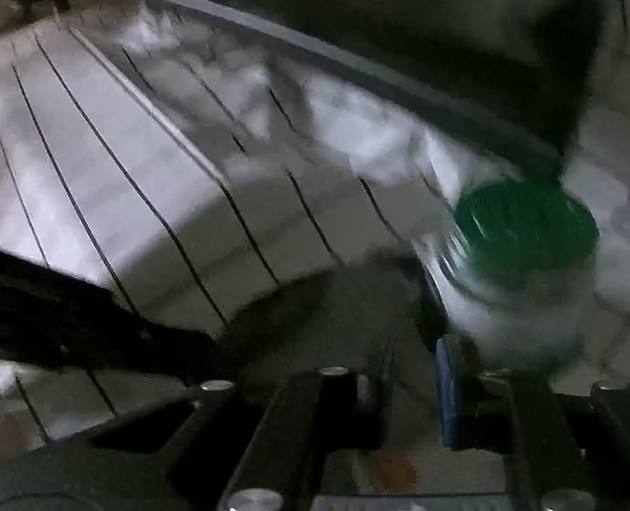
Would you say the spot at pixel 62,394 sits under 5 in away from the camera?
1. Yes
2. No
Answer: 2
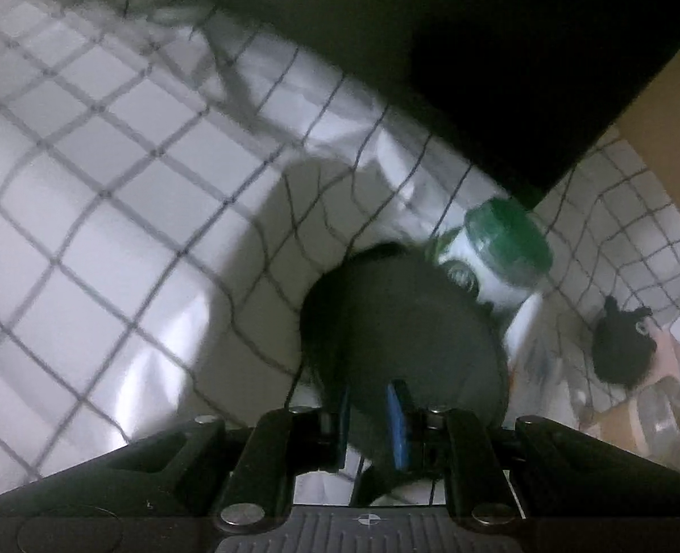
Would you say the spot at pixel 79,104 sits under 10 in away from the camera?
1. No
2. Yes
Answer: 2
